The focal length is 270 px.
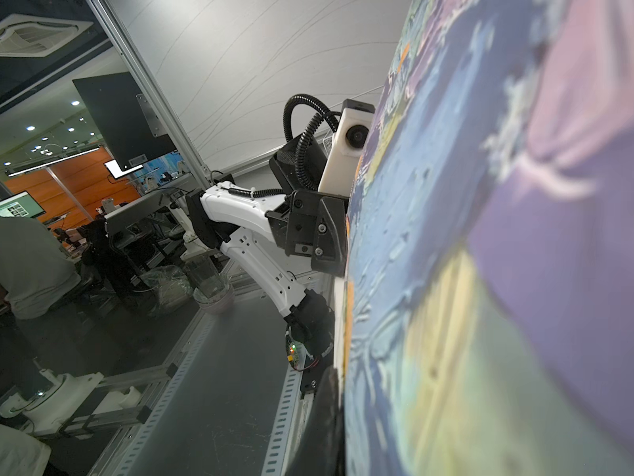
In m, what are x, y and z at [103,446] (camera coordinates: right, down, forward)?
(-0.497, 0.454, 0.683)

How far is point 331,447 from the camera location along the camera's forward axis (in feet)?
0.206

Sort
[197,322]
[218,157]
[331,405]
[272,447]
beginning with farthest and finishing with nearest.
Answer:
[197,322], [218,157], [272,447], [331,405]

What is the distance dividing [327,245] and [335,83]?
1.755 ft

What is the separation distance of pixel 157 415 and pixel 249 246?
490 mm

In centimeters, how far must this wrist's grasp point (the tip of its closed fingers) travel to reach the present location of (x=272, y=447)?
52.6

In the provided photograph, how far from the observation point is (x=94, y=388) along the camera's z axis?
0.823m

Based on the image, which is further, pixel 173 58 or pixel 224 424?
pixel 173 58

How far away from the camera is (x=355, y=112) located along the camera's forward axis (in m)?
0.196

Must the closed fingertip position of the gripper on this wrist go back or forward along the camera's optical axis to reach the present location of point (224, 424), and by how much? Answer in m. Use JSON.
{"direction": "forward", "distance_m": 0.496}

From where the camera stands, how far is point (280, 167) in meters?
0.307

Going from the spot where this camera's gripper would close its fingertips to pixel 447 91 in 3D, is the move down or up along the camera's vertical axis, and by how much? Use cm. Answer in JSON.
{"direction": "up", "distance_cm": 7.8}

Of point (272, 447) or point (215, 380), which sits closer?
point (272, 447)

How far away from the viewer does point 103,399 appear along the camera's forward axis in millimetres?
790

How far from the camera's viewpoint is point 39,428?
2.426 feet

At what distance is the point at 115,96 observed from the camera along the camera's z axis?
2.477 feet

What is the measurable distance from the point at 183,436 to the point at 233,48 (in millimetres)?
818

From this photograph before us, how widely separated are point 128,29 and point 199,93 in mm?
190

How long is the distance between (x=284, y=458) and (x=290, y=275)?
0.300 meters

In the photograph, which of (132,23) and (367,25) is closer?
(367,25)

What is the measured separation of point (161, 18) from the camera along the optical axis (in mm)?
637

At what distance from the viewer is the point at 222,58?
0.653 metres

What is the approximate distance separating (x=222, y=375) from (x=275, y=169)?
23.26 inches

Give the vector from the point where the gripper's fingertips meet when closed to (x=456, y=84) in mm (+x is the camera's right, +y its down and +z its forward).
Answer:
(19, -78, -44)

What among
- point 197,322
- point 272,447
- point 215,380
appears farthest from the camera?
point 197,322

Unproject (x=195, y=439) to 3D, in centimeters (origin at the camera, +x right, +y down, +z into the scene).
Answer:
(-25.2, 39.4, 59.4)

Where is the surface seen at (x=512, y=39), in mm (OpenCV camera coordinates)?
(33, -31, 41)
